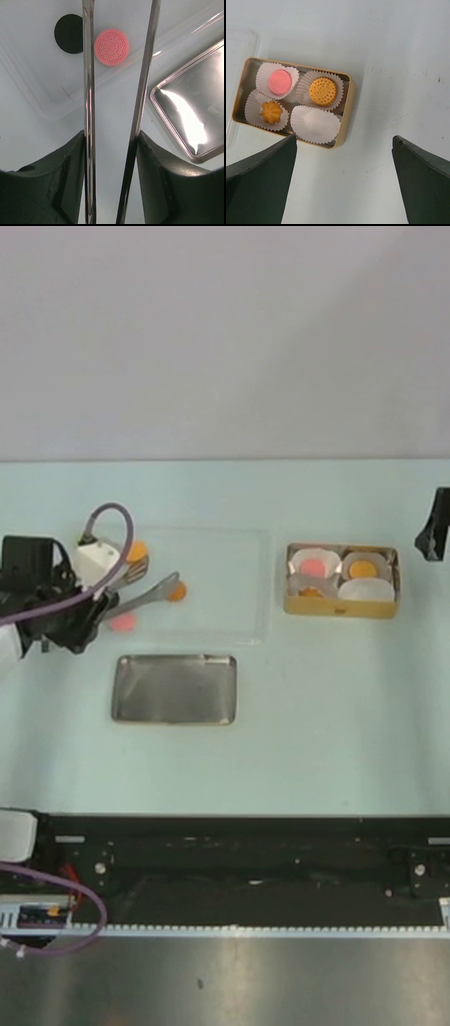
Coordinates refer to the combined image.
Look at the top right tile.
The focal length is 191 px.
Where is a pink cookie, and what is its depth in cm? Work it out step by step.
Pixel: (278, 81)
Opposite edges: (271, 91), (289, 73)
Size in the image = √((289 − 271)² + (91 − 73)²) = 25 px
True size ≈ 4.6 cm
Distance from the camera = focal length × true size / size in the image = 191 × 4.6 / 25 = 35.1 cm
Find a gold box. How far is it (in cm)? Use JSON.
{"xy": [348, 112], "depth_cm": 30.1}
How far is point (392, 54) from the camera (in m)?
0.31
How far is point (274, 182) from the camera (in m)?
0.10
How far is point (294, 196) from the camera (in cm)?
33.3
